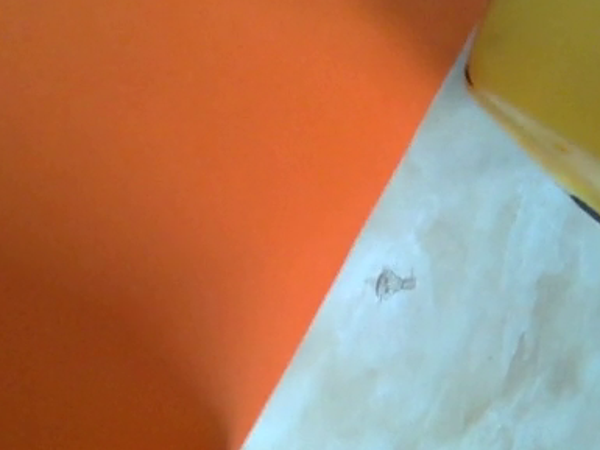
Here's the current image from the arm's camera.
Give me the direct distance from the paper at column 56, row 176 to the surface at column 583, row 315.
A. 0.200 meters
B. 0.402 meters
A.
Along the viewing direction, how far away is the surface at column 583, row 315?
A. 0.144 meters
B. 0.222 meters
B.
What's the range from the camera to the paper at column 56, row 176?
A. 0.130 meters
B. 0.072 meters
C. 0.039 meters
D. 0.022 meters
B.
